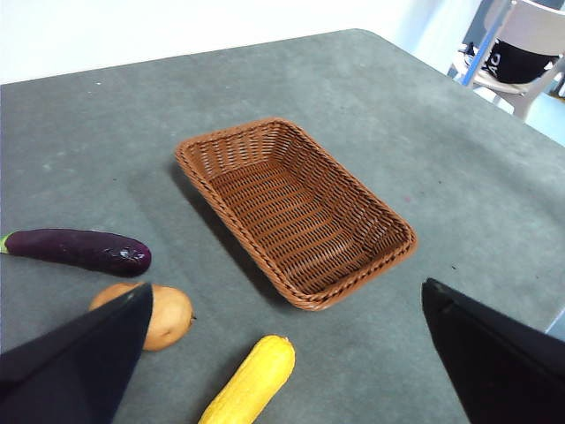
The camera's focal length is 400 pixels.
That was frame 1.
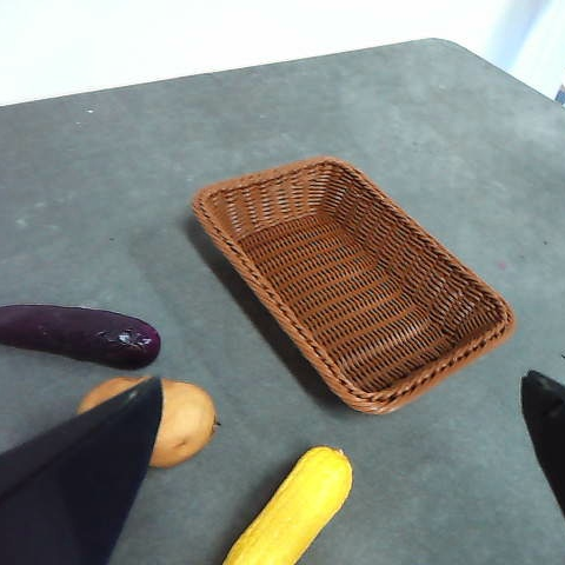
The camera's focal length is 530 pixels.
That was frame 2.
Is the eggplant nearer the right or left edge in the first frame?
left
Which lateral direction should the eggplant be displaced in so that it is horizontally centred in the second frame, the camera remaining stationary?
right
